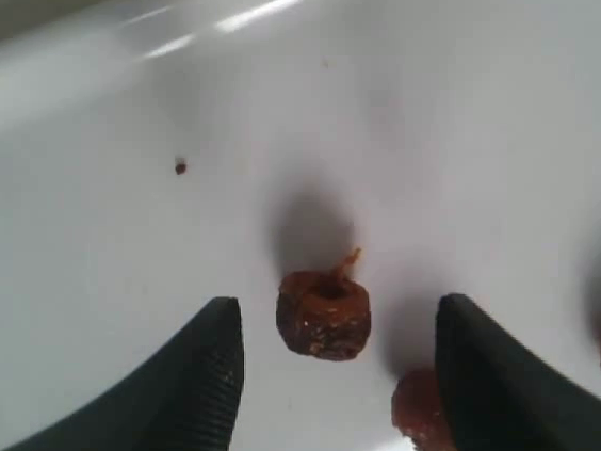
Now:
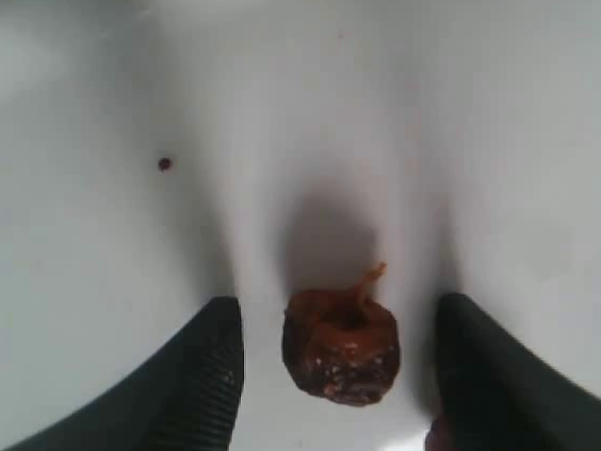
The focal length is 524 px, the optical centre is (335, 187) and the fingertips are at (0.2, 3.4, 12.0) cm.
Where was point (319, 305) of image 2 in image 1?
[306, 281]
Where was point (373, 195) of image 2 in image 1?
[351, 192]
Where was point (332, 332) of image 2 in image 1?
[317, 300]
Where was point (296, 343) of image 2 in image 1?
[288, 311]
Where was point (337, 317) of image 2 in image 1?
[321, 289]
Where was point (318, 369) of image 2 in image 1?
[305, 330]
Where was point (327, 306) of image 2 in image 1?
[313, 282]
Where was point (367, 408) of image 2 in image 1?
[345, 363]
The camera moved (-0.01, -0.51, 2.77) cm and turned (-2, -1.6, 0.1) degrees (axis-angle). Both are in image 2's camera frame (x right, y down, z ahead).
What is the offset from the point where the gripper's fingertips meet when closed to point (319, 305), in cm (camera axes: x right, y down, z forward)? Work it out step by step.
In image 1: (306, 281)
Lens distortion: small
Corrected for the turn = (306, 281) rotated by (2, 1.6, -0.1) degrees = (321, 262)
Disparity in y = 262 − 305 = -43 px
Pixels from centre = 262 − 187 = 75 px
Depth = (focal length × move down − pixels from centre × move ahead) / disparity = (524 × (-0.51) − 75 × 2.77) / (-43) = (-267.24 − 207.75) / (-43) = -474.99 / (-43) = 11.0 cm
Right of the camera = (x − centre x) × depth / focal length = (319 − 335) × 11.0 / 524 = -0.3 cm
Down from the camera = (y − centre y) × depth / focal length = (305 − 187) × 11.0 / 524 = 2.5 cm
Offset = (right, down, depth) − fingertips = (-0.3, 2.5, 11.0) − (0.2, 3.4, 12.0) = (-0.5, -0.9, -1.0) cm
If I closed now, would that point be between the fingertips? maybe
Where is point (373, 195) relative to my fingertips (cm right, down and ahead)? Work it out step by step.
In image 1: (351, 192)
Lens distortion: small
Corrected for the turn = (351, 192) rotated by (2, 1.6, -0.1) degrees = (366, 174)
Disparity in y = 174 − 195 = -21 px
Pixels from centre = 174 − 187 = -13 px
Depth = (focal length × move down − pixels from centre × move ahead) / disparity = (524 × (-0.51) − (-13) × 2.77) / (-21) = (-267.24 − (-36.01)) / (-21) = -231.23 / (-21) = 11.0 cm
Right of the camera = (x − centre x) × depth / focal length = (373 − 335) × 11.0 / 524 = 0.8 cm
Down from the camera = (y − centre y) × depth / focal length = (195 − 187) × 11.0 / 524 = 0.2 cm
Offset = (right, down, depth) − fingertips = (0.8, 0.2, 11.0) − (0.2, 3.4, 12.0) = (0.6, -3.2, -1.0) cm
If I closed now, would that point be between the fingertips? no
